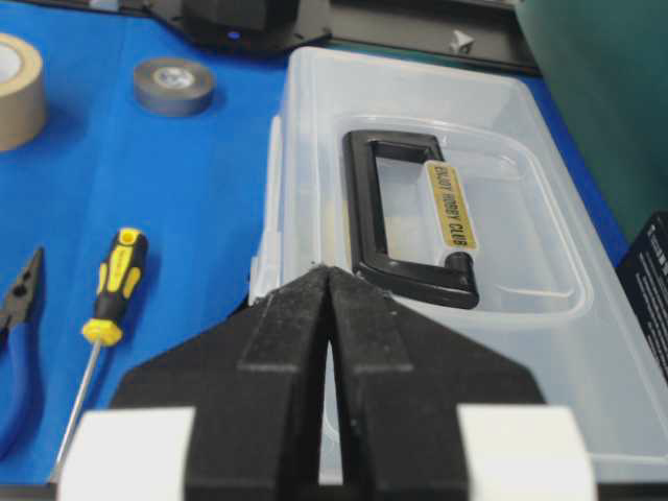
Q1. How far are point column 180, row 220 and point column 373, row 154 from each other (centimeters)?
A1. 15.2 cm

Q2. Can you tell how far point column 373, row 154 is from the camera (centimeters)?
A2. 44.4 cm

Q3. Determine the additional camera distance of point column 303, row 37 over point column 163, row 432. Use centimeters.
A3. 61.6 cm

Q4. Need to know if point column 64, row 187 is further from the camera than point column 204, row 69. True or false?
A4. false

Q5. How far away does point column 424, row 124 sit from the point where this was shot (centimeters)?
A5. 47.4 cm

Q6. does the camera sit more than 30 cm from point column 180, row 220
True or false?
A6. true

